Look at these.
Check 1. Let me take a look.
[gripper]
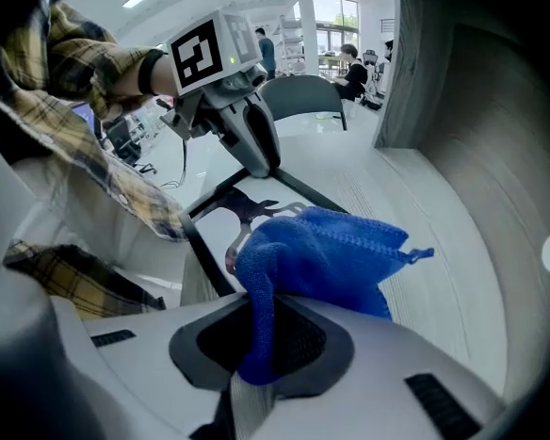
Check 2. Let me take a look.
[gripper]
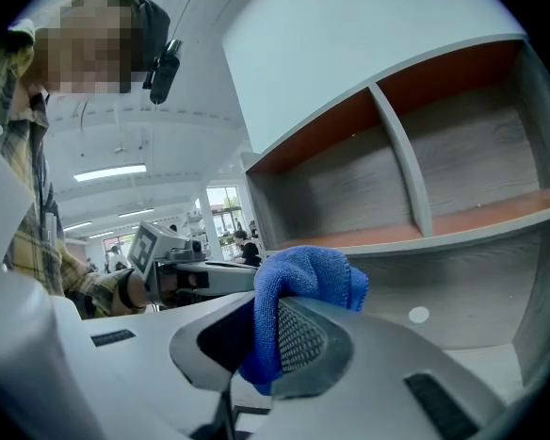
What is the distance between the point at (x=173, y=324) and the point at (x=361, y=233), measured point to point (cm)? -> 31.1 cm.
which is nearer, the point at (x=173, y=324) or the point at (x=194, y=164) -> The point at (x=173, y=324).
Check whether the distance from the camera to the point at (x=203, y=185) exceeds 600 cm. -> No.
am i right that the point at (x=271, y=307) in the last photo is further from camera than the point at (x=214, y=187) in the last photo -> No.
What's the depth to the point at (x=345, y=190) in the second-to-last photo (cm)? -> 18.1 cm.
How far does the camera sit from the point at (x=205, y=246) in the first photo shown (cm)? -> 14.9 cm.
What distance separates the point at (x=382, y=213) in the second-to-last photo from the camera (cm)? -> 15.7 cm.
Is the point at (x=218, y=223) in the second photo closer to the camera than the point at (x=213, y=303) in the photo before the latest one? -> No.
